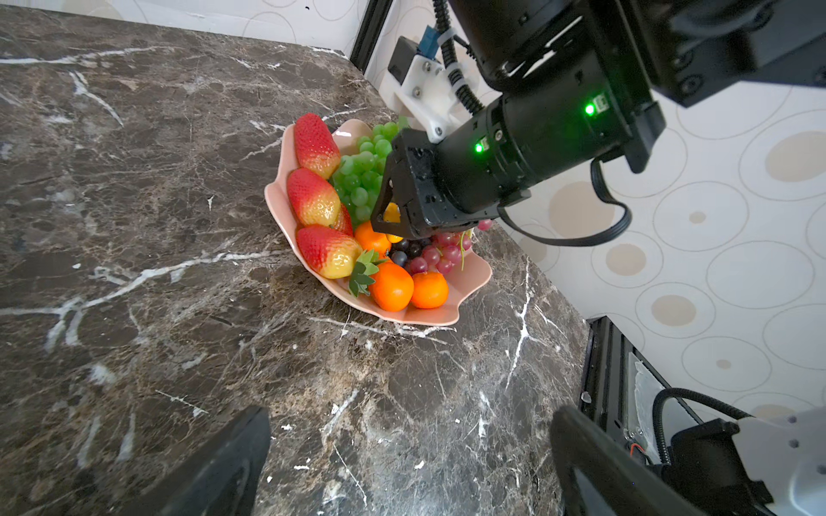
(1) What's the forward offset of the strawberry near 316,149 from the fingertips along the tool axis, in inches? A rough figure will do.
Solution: Approximately 9 inches.
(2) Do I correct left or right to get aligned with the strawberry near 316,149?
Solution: My answer: left.
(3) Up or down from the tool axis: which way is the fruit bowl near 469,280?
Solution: Shift down.
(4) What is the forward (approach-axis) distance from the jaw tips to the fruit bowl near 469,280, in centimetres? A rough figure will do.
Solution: Roughly 22 centimetres.
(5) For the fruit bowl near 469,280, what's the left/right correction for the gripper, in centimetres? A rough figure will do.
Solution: About 7 centimetres right.
